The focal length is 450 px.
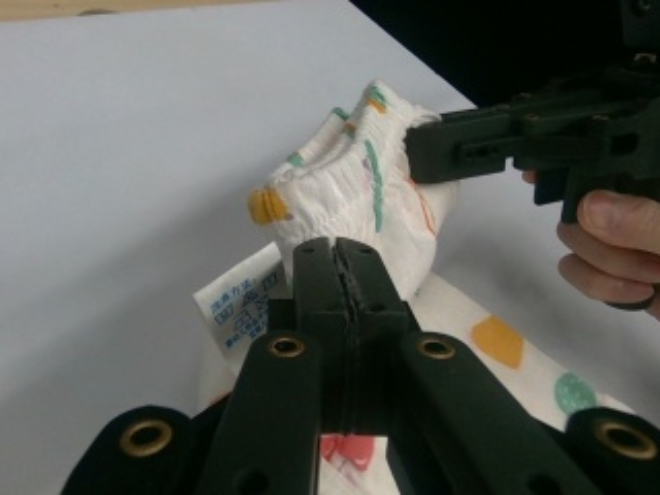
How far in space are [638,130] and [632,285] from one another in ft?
0.291

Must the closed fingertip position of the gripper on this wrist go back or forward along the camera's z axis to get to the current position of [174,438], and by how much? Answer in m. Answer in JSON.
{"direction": "back", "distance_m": 0.060}

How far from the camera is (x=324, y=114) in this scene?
0.305 m

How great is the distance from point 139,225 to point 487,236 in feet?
0.711

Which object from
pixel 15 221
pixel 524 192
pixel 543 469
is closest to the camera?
pixel 543 469

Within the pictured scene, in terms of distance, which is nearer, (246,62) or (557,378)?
(557,378)

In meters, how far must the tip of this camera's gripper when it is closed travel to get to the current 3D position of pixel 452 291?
0.152

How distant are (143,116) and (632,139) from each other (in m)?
0.217

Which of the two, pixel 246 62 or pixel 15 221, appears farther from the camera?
pixel 246 62

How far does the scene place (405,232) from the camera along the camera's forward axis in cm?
15.7

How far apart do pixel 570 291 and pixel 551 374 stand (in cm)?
8.0

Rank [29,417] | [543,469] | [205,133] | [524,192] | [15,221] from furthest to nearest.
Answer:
[524,192], [205,133], [15,221], [29,417], [543,469]

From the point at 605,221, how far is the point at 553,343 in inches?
3.89

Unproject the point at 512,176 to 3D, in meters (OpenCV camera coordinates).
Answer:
(0.144, -0.057, 0.368)

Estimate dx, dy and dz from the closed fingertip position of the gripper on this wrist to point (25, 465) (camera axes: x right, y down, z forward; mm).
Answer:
(-88, 55, 7)

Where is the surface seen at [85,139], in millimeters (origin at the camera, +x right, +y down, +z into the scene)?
(-115, -51, 202)

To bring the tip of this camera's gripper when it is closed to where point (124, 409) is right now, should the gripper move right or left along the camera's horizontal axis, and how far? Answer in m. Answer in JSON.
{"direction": "left", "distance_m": 0.068}

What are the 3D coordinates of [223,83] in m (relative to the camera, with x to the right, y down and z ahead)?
(-0.067, -0.103, 0.275)

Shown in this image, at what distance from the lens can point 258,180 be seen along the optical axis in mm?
237

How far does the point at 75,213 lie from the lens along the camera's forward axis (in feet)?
0.578

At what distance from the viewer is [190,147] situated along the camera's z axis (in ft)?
0.752

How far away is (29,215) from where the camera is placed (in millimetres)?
167

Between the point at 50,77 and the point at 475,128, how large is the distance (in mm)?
205

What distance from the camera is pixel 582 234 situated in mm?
223

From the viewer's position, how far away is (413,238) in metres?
0.159

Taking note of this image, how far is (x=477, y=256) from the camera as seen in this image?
28.2 cm

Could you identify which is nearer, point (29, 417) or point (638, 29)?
point (29, 417)
